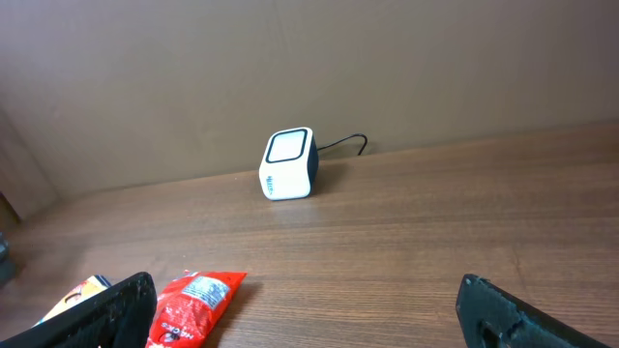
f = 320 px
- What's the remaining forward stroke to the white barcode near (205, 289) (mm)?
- 182 mm.
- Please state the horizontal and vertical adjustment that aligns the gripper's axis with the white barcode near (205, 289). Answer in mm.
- Left 110 mm; down 183 mm.
